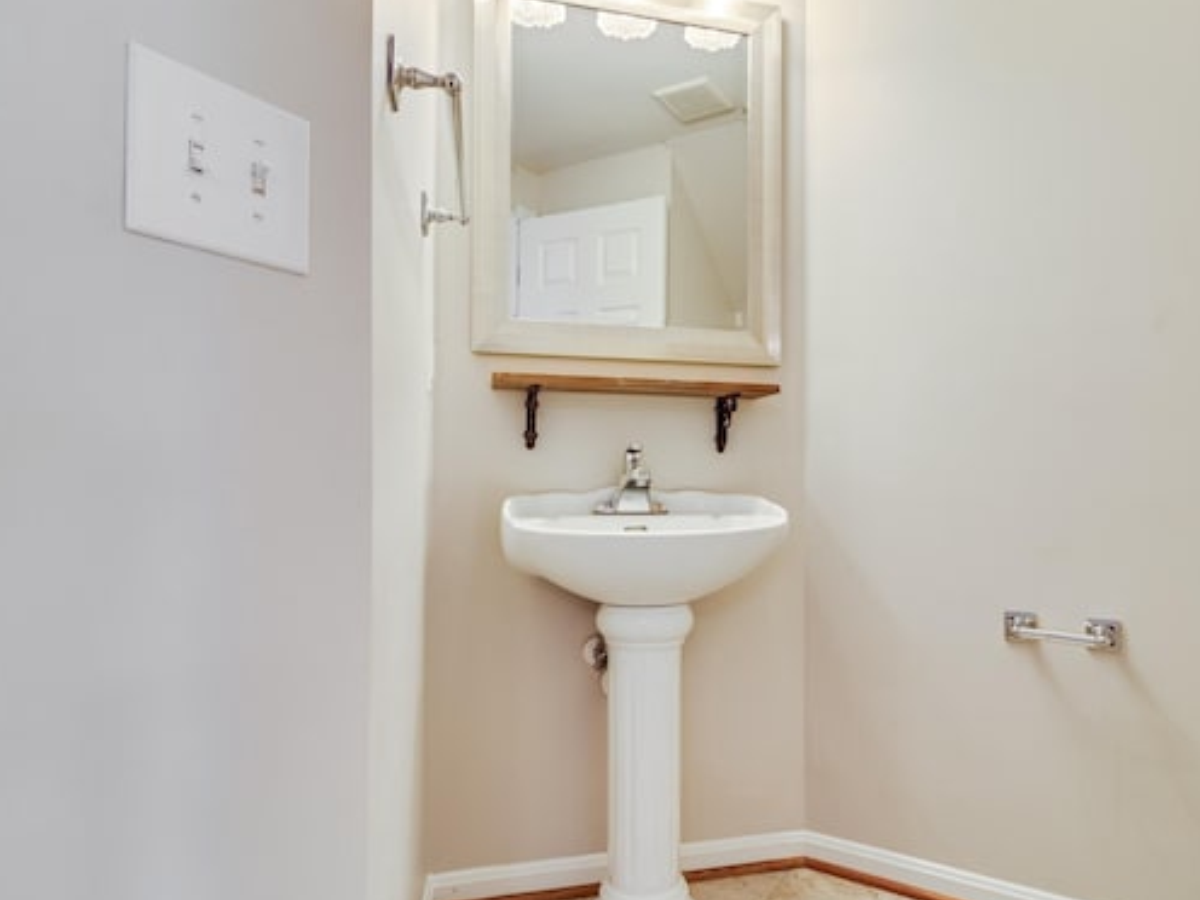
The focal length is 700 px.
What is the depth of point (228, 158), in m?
0.515
